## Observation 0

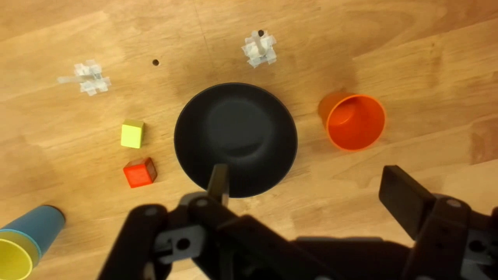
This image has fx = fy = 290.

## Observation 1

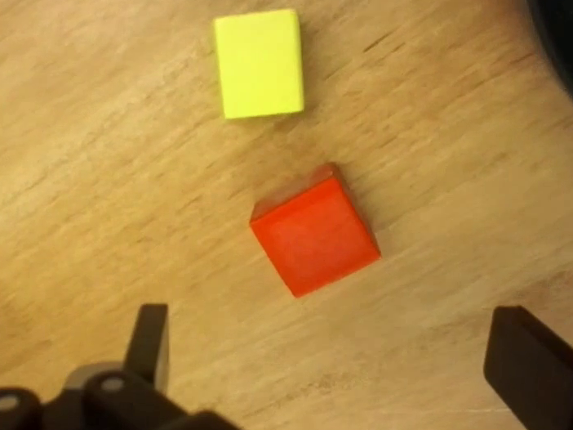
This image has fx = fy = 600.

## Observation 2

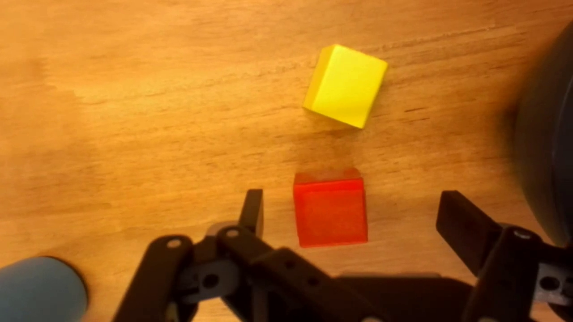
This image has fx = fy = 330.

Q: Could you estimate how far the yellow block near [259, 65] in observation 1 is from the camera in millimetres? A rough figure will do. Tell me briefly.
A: Roughly 204 mm.
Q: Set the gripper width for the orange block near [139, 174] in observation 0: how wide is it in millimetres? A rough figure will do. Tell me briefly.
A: The orange block near [139, 174] in observation 0: about 45 mm.
